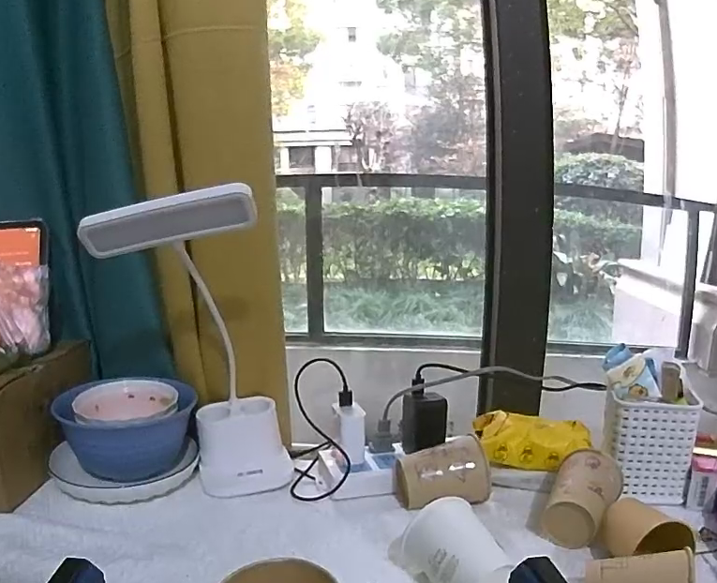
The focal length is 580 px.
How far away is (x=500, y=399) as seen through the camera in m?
0.71

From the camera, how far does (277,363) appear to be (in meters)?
0.66

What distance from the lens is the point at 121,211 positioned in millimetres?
456

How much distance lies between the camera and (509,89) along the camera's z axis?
25.90 inches

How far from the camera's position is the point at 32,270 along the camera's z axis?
0.63 meters

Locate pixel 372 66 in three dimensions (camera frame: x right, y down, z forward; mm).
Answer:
(29, -373, 900)

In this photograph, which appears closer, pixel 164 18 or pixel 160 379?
pixel 164 18

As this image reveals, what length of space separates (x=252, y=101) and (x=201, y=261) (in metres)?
0.18

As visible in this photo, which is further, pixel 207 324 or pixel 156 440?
pixel 207 324

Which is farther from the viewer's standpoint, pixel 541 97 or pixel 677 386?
pixel 541 97

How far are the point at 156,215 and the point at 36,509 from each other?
339 mm

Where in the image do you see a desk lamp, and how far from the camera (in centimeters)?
(235, 447), 61.4 centimeters

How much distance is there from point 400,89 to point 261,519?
69.0cm

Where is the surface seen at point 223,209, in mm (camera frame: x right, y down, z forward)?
(-111, -71, 473)

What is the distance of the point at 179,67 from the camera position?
0.56m

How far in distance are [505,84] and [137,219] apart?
45.4 cm

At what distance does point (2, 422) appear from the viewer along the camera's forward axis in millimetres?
489

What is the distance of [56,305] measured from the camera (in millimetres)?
688
